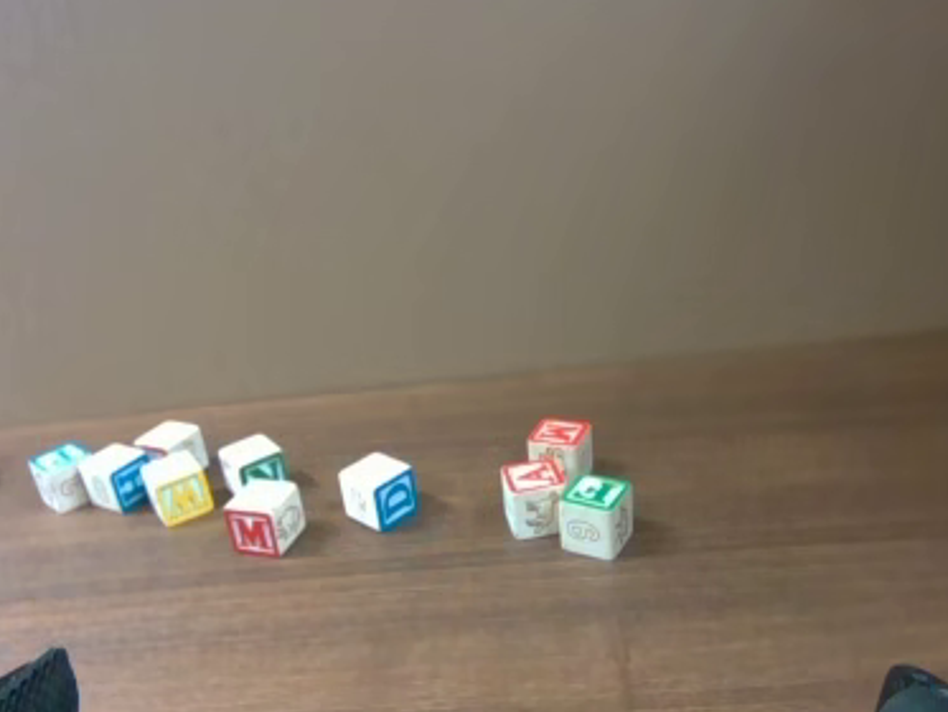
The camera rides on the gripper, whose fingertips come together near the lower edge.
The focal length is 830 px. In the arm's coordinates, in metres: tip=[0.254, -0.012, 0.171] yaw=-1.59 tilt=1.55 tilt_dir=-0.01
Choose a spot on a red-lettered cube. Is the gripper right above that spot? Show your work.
Red-lettered cube: at (529, 479)
Spot straight below the gripper: below the image
Offset right in the image ≈ 0.011 m
Offset up in the image ≈ 0.312 m
Image right, in the arm's axes = (cos(yaw), sin(yaw)) = (cos(-1.59), sin(-1.59)) = (-0.019, -1.000)
Image up, in the arm's axes = (-sin(yaw), cos(yaw)) = (1.000, -0.019)
Move = offset right × image right + offset up × image up = 0.011 × (-0.019, -1.000) + 0.312 × (1.000, -0.019) = (0.312, -0.017) m
Goal = tip + move = (0.254, -0.012) + (0.312, -0.017) = (0.566, -0.029) m
Length of the move = √(0.312² + (-0.017)²) = 0.312 m
Lined up (within 0.02 m)? 0.312 ≥ 0.02, so no
